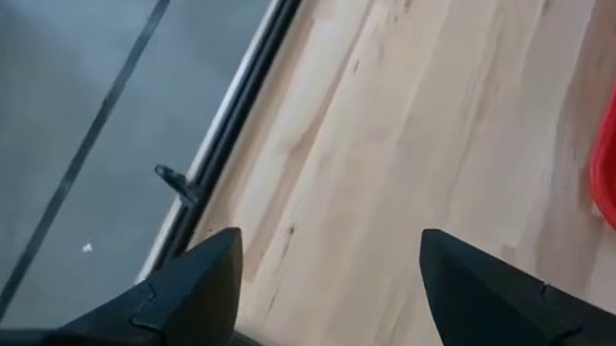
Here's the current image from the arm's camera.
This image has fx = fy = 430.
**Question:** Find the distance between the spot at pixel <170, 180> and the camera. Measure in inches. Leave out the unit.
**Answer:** 18.8

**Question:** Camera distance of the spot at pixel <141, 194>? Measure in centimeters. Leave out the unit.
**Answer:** 162.0

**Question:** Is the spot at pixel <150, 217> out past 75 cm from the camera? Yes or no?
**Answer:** Yes.

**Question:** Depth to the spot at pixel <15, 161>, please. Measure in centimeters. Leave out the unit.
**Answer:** 196.3

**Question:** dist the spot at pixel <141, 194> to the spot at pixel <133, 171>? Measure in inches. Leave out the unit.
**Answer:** 4.5

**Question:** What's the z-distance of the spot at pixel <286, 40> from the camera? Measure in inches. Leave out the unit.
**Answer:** 21.1

